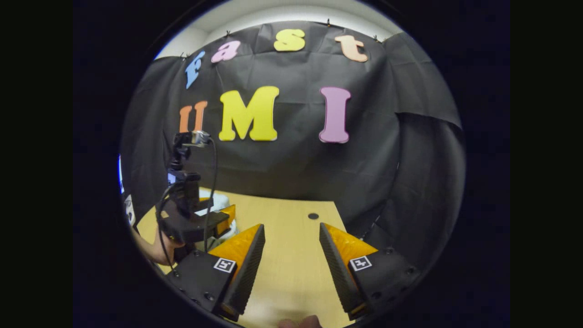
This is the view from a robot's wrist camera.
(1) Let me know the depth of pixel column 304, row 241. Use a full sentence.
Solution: The camera is separated from pixel column 304, row 241 by 55.4 centimetres.
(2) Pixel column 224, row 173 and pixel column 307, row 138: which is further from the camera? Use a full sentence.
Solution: Comparing pixel column 224, row 173 with pixel column 307, row 138, the object at greater depth is pixel column 224, row 173.
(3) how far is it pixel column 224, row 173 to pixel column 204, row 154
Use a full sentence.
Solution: The vector from pixel column 224, row 173 to pixel column 204, row 154 has a length of 20.0 centimetres.
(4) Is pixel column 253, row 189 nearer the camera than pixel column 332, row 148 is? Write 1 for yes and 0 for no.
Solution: 0
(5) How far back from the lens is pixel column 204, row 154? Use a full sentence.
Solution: Along the camera's viewing axis, pixel column 204, row 154 is 82.6 centimetres out.
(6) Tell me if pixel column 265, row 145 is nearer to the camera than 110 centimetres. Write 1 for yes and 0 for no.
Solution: 1
